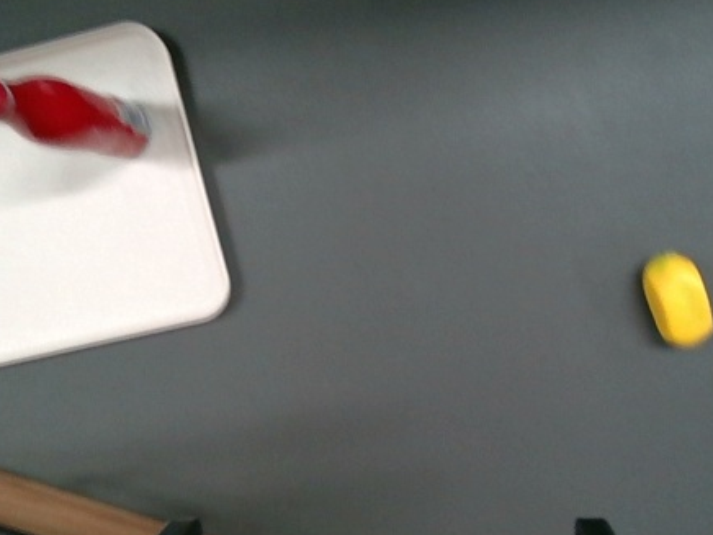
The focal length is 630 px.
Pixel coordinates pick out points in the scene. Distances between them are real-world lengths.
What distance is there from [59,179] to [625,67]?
520mm

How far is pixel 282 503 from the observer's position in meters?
0.614

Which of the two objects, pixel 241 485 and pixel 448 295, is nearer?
pixel 448 295

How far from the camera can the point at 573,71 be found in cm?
54.6

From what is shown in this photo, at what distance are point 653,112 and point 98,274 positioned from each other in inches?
20.74

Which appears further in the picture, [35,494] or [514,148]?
[35,494]

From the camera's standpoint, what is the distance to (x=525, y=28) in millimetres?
549

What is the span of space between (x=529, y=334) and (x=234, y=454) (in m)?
0.306

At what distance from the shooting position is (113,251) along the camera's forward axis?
614 millimetres

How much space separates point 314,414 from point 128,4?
0.406 metres

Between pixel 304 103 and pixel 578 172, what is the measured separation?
251 millimetres

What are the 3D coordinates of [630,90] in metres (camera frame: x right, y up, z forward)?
(0.240, 0.155, 0.541)

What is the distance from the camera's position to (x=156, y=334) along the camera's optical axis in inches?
24.26

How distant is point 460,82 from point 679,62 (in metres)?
0.191

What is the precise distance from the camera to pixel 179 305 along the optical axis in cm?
60.9

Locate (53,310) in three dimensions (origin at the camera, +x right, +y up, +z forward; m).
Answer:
(-0.287, -0.042, 0.627)

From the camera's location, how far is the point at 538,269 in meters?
0.563

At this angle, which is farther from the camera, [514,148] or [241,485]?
[241,485]

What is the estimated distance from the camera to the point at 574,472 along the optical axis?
57.3cm

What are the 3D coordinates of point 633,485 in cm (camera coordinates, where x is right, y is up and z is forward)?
(26.5, -20.8, 56.6)

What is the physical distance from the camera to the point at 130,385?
2.046 ft
